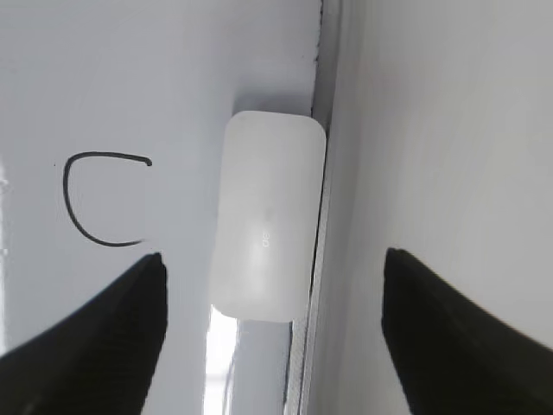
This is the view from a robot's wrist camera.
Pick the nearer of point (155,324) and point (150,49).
Point (155,324).

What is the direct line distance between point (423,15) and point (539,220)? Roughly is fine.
About 16 cm.

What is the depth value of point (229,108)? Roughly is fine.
About 27 cm.

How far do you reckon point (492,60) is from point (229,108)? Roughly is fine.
About 17 cm.

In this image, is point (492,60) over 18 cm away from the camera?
Yep.

